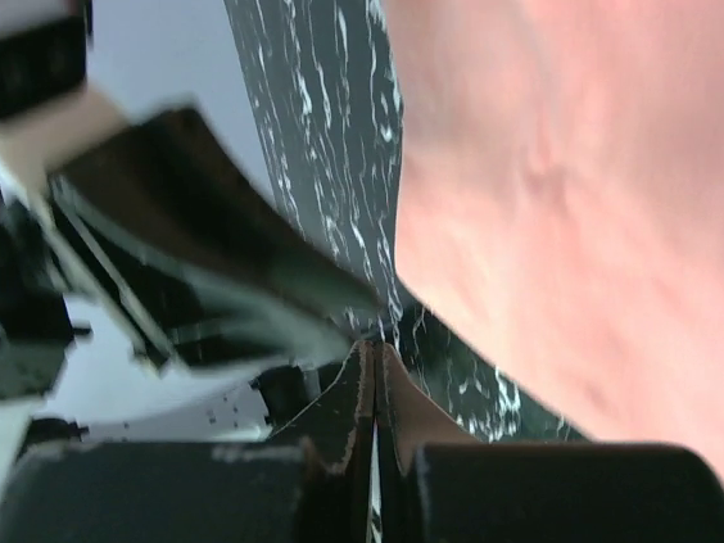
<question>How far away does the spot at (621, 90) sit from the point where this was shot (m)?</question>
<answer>0.158 m</answer>
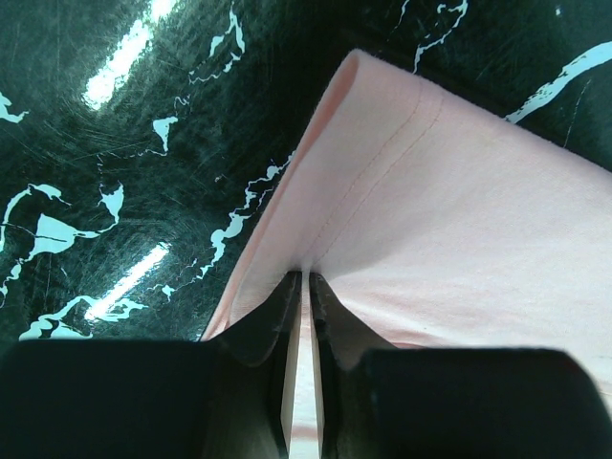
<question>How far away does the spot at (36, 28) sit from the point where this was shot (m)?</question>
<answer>0.093 m</answer>
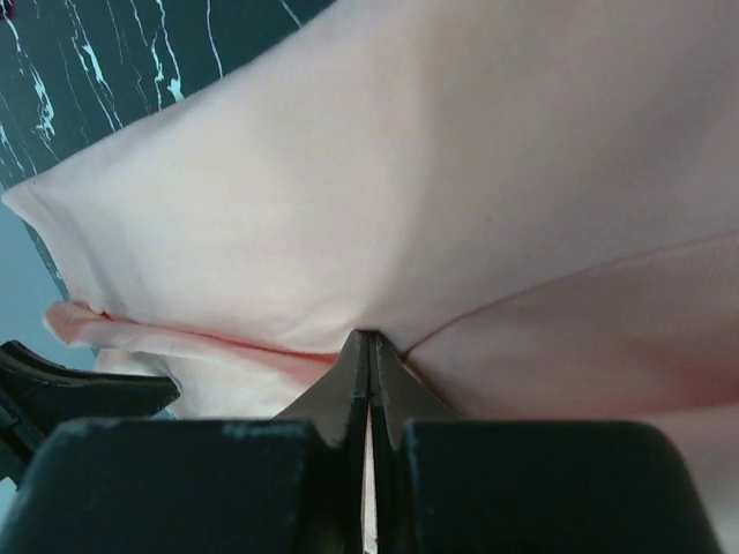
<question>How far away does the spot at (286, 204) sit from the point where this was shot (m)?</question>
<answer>0.145 m</answer>
